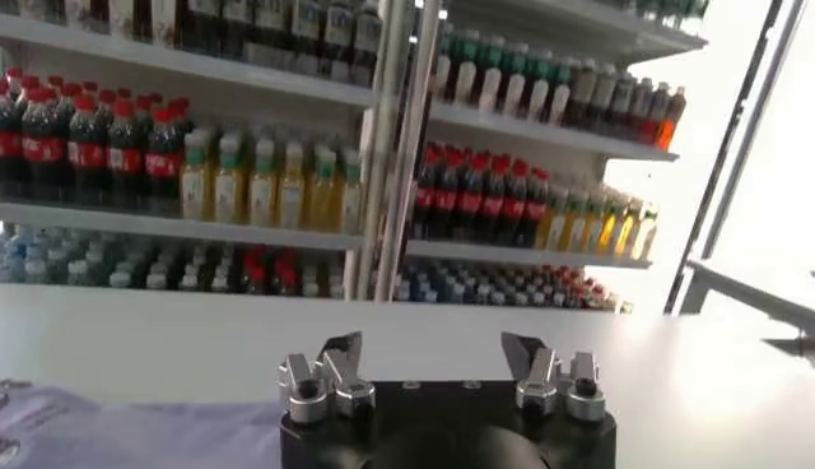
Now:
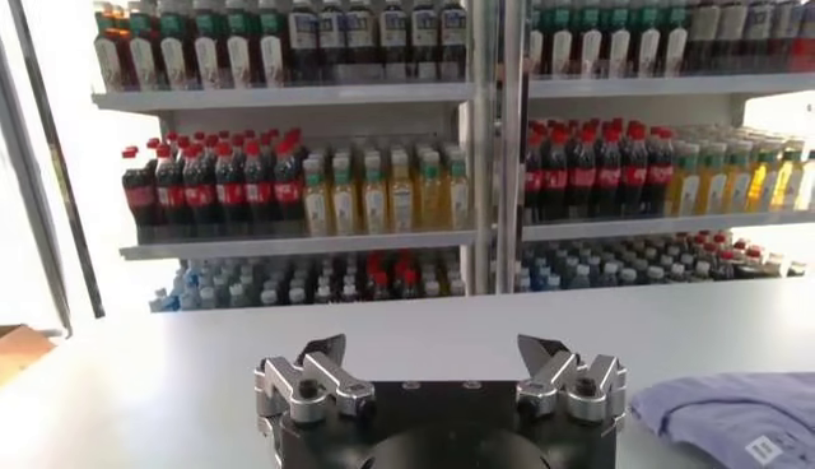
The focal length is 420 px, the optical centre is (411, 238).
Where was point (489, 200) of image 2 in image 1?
[379, 210]
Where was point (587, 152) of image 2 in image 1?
[476, 179]
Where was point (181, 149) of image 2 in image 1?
[25, 90]
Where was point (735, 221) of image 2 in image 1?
[588, 261]
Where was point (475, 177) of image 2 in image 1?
[370, 185]
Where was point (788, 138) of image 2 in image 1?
[633, 197]
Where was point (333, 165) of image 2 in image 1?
[219, 145]
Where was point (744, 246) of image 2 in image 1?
[592, 284]
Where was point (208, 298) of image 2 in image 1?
[36, 273]
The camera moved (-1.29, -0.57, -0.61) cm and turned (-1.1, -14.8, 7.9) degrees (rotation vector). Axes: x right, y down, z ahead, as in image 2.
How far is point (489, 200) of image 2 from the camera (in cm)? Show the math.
Match in image 1: (379, 210)
Lens distortion: small
With the camera's turn undone = (379, 210) rotated by (1.1, 14.8, -7.9) degrees = (484, 199)
Shift in x = 484 − 489 = -5 px, too small to triangulate
Depth ≈ 100.2 cm
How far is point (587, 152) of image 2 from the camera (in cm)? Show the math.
Match in image 1: (476, 179)
Lens distortion: small
With the camera's turn undone = (476, 179) rotated by (1.1, 14.8, -7.9) degrees = (584, 149)
Shift in x = 584 − 587 = -3 px, too small to triangulate
Depth ≈ 107.8 cm
